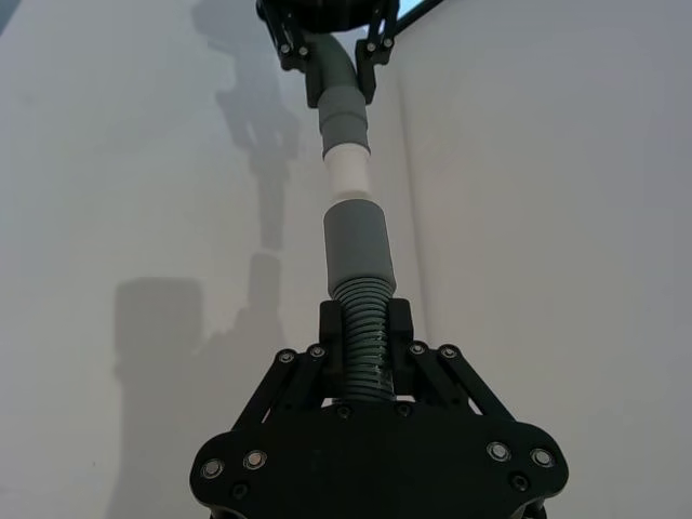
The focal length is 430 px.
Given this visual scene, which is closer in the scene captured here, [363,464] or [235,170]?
[363,464]

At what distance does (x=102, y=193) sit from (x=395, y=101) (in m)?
0.46

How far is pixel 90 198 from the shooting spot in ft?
0.91

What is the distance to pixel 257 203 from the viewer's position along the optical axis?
37.4cm

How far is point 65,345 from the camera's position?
23.8cm

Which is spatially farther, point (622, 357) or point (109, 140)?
point (622, 357)

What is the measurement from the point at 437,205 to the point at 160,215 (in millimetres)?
393

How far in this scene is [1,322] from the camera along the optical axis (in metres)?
0.22

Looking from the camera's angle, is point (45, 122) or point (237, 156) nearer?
point (45, 122)

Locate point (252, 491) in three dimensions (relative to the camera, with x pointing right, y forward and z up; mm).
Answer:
(-21, 93, -51)

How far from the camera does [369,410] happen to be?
118mm

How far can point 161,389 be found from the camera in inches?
10.49

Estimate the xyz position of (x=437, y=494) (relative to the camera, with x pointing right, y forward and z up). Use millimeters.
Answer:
(19, 91, -51)

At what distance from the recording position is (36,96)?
274 mm

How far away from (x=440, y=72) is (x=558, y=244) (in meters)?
0.36

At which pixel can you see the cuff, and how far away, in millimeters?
(357,243), 177 millimeters

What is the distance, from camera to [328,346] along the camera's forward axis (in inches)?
6.01

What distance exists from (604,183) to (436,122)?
0.902 ft
